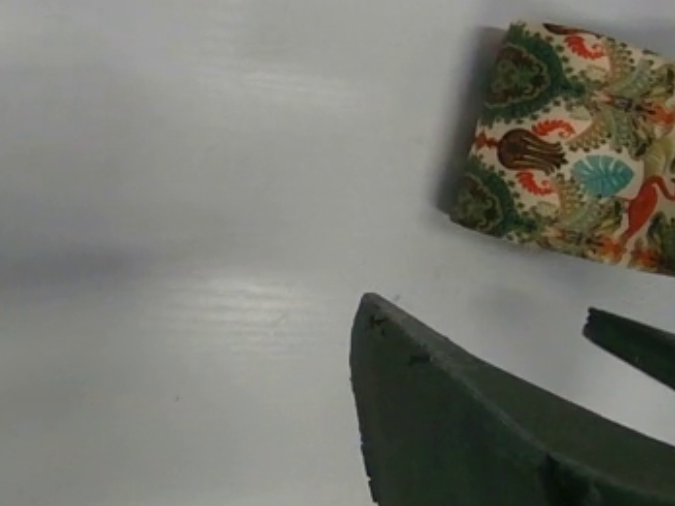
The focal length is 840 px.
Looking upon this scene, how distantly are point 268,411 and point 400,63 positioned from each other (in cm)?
11.0

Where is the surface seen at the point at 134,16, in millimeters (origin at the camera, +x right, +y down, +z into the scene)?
(-50, -58, 199)

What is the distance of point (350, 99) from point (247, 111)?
1.39 inches

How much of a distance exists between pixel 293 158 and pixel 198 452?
0.09 meters

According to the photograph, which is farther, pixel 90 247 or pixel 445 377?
pixel 90 247

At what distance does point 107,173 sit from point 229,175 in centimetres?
3.6

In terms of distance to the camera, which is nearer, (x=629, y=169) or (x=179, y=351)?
(x=179, y=351)

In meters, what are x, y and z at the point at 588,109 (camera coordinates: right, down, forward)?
(0.073, -0.043, 0.269)

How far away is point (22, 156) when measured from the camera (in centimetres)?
18.9

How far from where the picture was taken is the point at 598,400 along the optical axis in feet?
1.16

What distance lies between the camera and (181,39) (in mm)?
209

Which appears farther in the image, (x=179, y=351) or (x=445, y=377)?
(x=179, y=351)

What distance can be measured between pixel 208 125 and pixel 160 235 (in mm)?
32

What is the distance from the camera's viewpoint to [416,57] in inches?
10.19

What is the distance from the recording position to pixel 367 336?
0.454 feet

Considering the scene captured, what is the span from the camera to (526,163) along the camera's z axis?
26.6 centimetres

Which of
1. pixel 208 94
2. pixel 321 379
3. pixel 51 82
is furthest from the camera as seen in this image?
pixel 321 379

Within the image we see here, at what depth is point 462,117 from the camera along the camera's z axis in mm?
276

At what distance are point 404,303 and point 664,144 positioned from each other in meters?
0.10

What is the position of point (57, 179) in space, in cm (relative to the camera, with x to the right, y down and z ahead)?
(-6.8, -1.8, 19.6)

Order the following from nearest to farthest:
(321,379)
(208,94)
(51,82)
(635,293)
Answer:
(51,82)
(208,94)
(321,379)
(635,293)

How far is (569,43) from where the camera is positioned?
0.26 metres

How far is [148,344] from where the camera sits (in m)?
0.22
